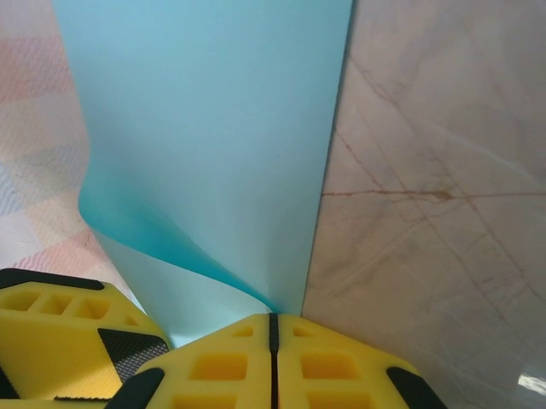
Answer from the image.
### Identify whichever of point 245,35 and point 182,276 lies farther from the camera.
Between point 245,35 and point 182,276, the greater distance from the camera belongs to point 182,276.

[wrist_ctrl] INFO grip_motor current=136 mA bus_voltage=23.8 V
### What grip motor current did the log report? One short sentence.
The grip motor current was 136 mA.

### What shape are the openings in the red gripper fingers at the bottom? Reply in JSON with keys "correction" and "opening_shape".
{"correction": "the fingers are yellow, not red", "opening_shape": "roughly rectangular, with some triangular ones near the tips"}

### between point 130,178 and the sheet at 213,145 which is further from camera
In terms of distance to the camera, between point 130,178 and the sheet at 213,145 the larger belongs to point 130,178.

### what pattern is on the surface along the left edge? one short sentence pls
It has a pastel checked pattern in pinks, blues and creams.

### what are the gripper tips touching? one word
Sheet

